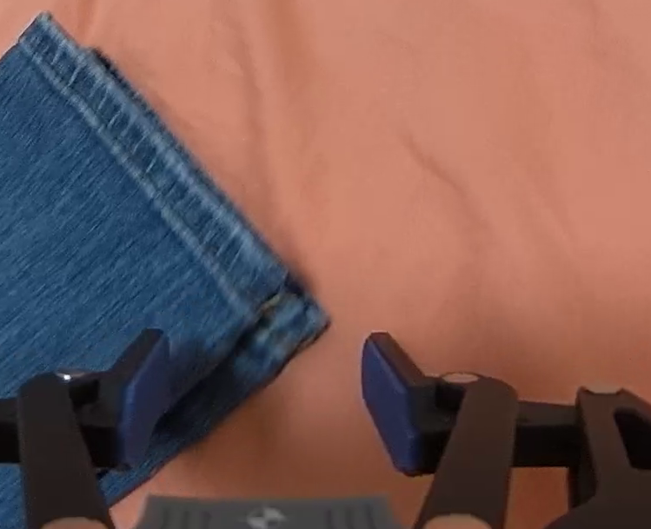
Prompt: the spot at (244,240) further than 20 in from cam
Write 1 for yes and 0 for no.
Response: 0

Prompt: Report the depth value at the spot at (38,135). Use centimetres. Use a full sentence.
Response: The z-distance from the camera to the spot at (38,135) is 24.9 cm.

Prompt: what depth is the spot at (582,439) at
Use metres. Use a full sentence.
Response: From the lens, the spot at (582,439) is about 0.081 m away.

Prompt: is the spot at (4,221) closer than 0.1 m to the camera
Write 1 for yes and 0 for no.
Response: 0

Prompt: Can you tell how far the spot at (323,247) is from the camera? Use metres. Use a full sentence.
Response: The estimated depth of the spot at (323,247) from the camera is 0.209 m.

